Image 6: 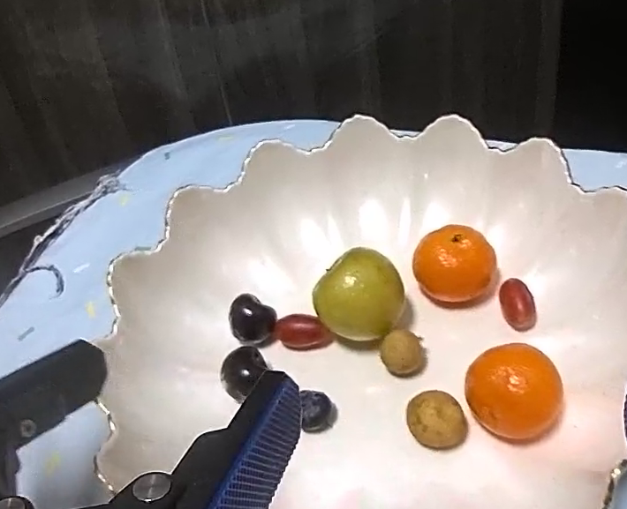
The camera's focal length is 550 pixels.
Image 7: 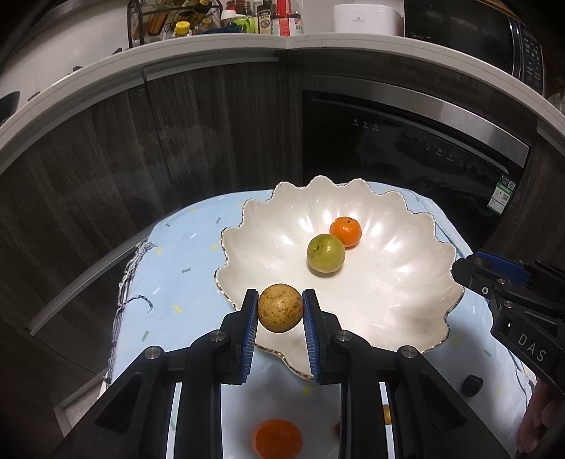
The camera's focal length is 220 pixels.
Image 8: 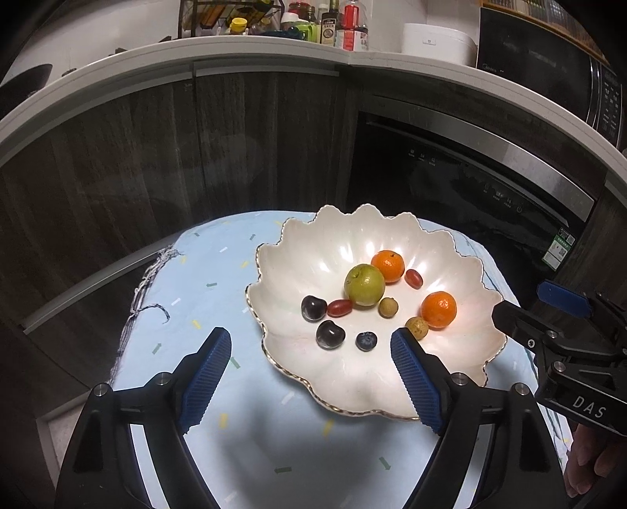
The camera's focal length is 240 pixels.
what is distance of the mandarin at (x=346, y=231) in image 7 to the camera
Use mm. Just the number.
284
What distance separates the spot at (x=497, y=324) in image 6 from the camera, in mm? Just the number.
283
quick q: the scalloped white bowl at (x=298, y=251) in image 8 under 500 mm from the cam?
yes
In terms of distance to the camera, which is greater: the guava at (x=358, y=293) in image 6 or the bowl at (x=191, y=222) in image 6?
bowl
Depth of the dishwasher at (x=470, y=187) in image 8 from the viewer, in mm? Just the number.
398
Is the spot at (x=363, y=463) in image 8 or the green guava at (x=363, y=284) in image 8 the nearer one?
spot at (x=363, y=463) in image 8
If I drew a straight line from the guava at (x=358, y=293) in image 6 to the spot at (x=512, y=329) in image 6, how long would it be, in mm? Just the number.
87
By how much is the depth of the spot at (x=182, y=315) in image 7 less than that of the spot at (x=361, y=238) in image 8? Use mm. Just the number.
97
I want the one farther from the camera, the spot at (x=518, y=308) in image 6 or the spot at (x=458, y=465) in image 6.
spot at (x=518, y=308) in image 6
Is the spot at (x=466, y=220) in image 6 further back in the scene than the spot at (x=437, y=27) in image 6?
no
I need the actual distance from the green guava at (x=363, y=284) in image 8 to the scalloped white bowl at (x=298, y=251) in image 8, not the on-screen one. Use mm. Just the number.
94
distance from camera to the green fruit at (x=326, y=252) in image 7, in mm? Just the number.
247
